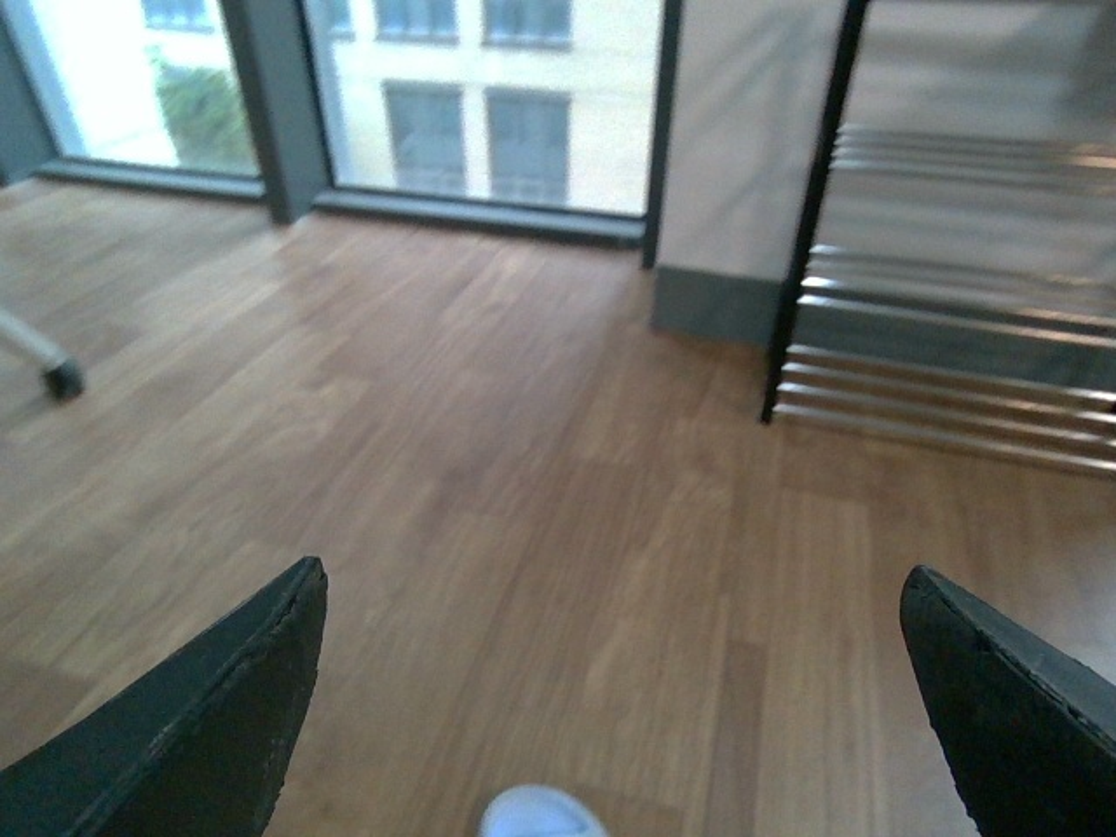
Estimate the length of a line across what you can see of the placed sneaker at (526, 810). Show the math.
True span: about 8.2 cm
Edge pixels: (487, 810), (588, 810)
Span in pixels = 588 - 487 = 101 px
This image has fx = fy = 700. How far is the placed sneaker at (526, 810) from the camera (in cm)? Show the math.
Distance = focal length * true span / span in pixels = 700 * 8.2 / 101 = 56.8 cm
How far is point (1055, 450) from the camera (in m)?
0.960
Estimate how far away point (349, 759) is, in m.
0.590
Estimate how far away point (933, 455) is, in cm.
94.2
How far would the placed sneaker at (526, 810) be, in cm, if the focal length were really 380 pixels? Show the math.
Distance = focal length * true span / span in pixels = 380 * 8.2 / 101 = 30.9 cm
